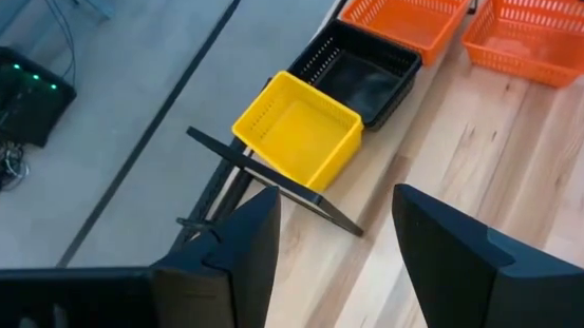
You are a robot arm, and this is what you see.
Query: fingertips to the yellow basket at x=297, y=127 under 0.2 m? Answer in JSON.
Result: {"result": false}
